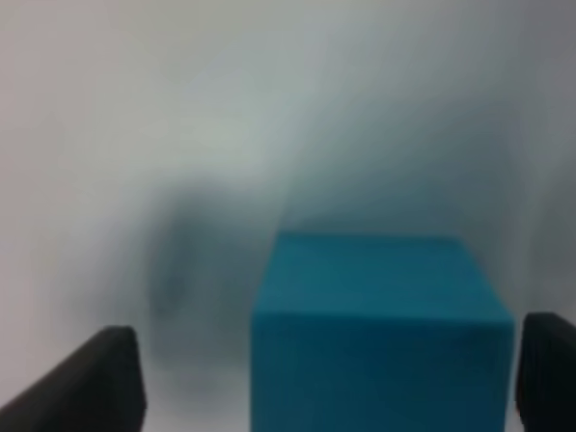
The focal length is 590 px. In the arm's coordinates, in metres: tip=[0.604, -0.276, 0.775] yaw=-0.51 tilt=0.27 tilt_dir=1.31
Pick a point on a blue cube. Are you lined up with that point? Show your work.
Blue cube: at (381, 335)
Where the gripper would land: (318, 347)
Gap right in the image ≈ 0.010 m
Gap up in the image ≈ 0.010 m
Image right, in the arm's axes = (cos(yaw), sin(yaw)) = (cos(-0.51), sin(-0.51)) = (0.873, -0.488)
Image up, in the arm's axes = (-sin(yaw), cos(yaw)) = (0.488, 0.873)
Move = gap right · image right + gap up · image up = 0.010 · (0.873, -0.488) + 0.010 · (0.488, 0.873) = (0.014, 0.004) m
Goal = tip + move = (0.604, -0.276) + (0.014, 0.004) = (0.618, -0.272) m
Distance to move = √(0.014² + 0.004²) = 0.015 m
Lined up (within 0.02 m)? 0.015 < 0.02, so yes
